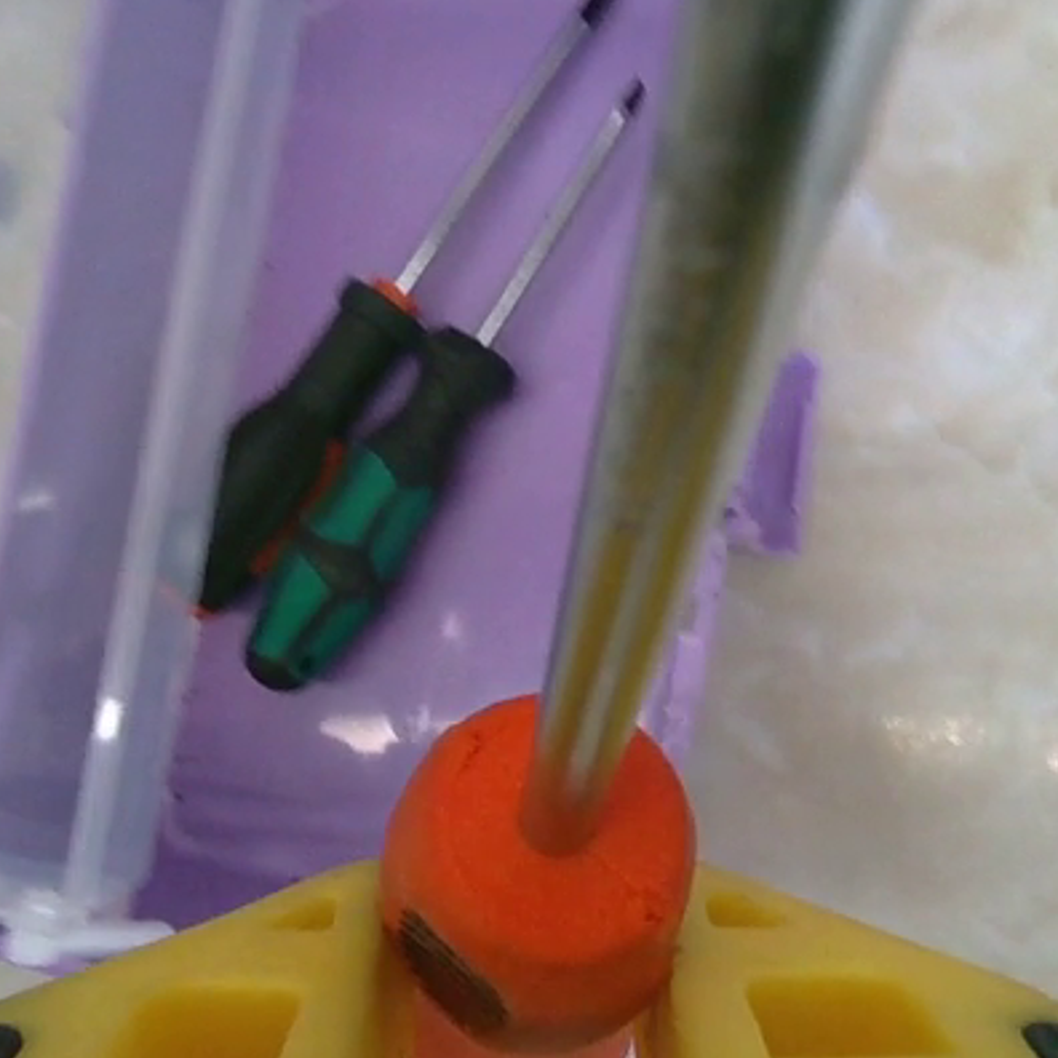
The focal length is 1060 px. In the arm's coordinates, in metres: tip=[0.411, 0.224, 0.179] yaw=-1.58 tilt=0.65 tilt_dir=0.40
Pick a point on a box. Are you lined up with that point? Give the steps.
Box: at (460, 134)
Where the gripper would land if lowered vertically: (520, 916)
Error right in the image ≈ -0.063 m
Error up in the image ≈ 0.166 m
Image right, in the arm's axes = (cos(yaw), sin(yaw)) = (cos(-1.58), sin(-1.58)) = (-0.009, -1.000)
Image up, in the arm's axes = (-sin(yaw), cos(yaw)) = (1.000, -0.009)
Move = error right × image right + error up × image up = -0.063 × (-0.009, -1.000) + 0.166 × (1.000, -0.009) = (0.167, 0.062) m
Target = tip + move = (0.411, 0.224) + (0.167, 0.062) = (0.578, 0.286) m
Distance to move = √(0.167² + 0.062²) = 0.178 m
Lined up (within 0.02 m)? 0.178 ≥ 0.02, so no
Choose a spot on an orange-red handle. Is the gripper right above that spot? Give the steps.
Orange-red handle: at (535, 869)
Where the gripper would land if lowered vertically: (520, 916)
Error right in the image ≈ 0.008 m
Error up in the image ≈ 0.008 m
Image right, in the arm's axes = (cos(yaw), sin(yaw)) = (cos(-1.58), sin(-1.58)) = (-0.009, -1.000)
Image up, in the arm's axes = (-sin(yaw), cos(yaw)) = (1.000, -0.009)
Move = error right × image right + error up × image up = 0.008 × (-0.009, -1.000) + 0.008 × (1.000, -0.009) = (0.008, -0.008) m
Target = tip + move = (0.411, 0.224) + (0.008, -0.008) = (0.419, 0.216) m
Distance to move = √(0.008² + (-0.008)²) = 0.011 m
Lined up (within 0.02 m)? 0.011 < 0.02, so yes
